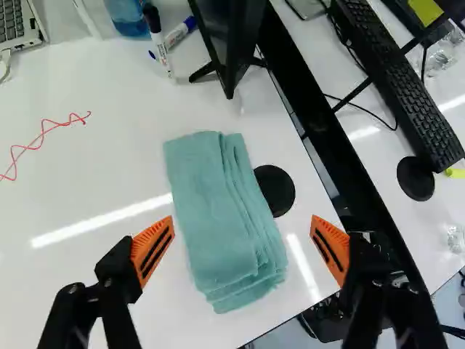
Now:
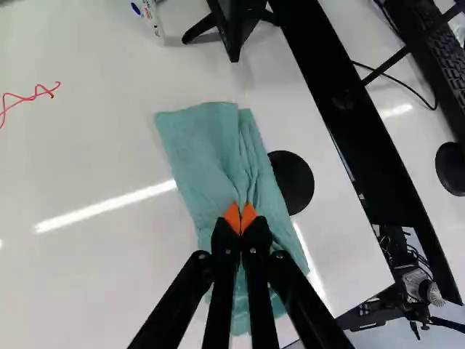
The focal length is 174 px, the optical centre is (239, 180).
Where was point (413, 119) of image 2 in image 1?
[377, 139]
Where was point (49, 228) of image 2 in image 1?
[80, 229]
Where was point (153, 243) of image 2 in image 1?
hidden
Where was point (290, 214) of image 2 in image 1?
[274, 216]
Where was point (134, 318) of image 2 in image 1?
[148, 303]
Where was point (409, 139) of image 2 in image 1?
[373, 155]
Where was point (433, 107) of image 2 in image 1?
[393, 128]
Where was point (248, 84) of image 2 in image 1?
[241, 113]
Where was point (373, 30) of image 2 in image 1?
[341, 68]
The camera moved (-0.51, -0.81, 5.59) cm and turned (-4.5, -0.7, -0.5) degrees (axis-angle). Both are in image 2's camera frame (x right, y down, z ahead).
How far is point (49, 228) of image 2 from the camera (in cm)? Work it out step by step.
In image 1: (80, 229)
Lens distortion: too large to triangulate
Depth ≈ 19.6 cm
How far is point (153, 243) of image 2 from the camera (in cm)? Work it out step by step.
In image 1: hidden, so can't triangulate
Depth ≈ 20.7 cm
